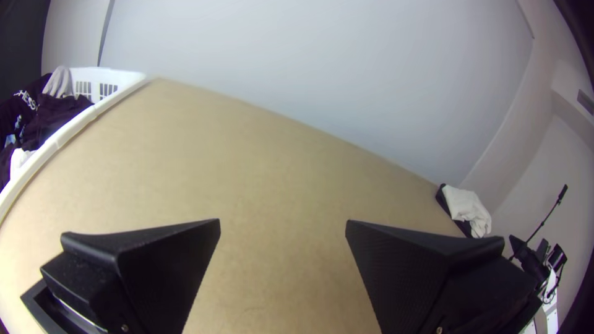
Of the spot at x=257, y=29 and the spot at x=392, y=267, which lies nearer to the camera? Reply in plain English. The spot at x=392, y=267 is the nearer one.
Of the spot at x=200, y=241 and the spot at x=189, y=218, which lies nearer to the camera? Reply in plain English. The spot at x=200, y=241 is the nearer one.
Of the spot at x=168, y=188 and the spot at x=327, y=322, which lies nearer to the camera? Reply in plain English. The spot at x=327, y=322 is the nearer one.
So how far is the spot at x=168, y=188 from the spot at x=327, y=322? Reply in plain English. The distance is about 23.7 cm.
